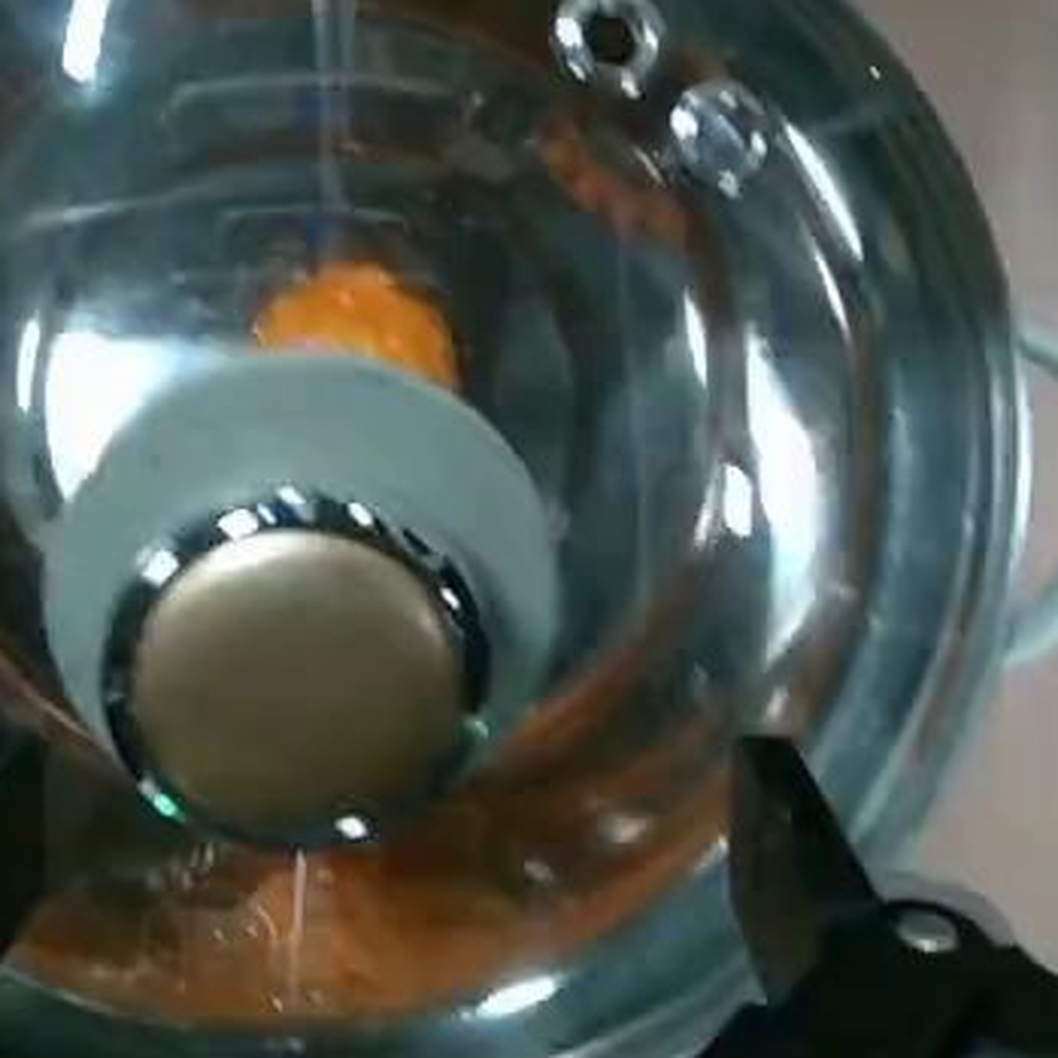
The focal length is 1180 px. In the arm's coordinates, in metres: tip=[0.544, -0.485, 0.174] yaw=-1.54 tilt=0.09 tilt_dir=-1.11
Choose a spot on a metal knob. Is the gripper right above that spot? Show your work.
Metal knob: at (292, 674)
Spot straight below the gripper: (394, 755)
Gap right in the image ≈ -0.011 m
Gap up in the image ≈ 0.021 m
Image right, in the arm's axes = (cos(yaw), sin(yaw)) = (cos(-1.54), sin(-1.54)) = (0.031, -1.000)
Image up, in the arm's axes = (-sin(yaw), cos(yaw)) = (1.000, 0.031)
Move = gap right × image right + gap up × image up = -0.011 × (0.031, -1.000) + 0.021 × (1.000, 0.031) = (0.021, 0.012) m
Target = tip + move = (0.544, -0.485) + (0.021, 0.012) = (0.565, -0.473) m
Distance to move = √(0.021² + 0.012²) = 0.024 m
Lined up (within 0.02 m)? 0.024 ≥ 0.02, so no
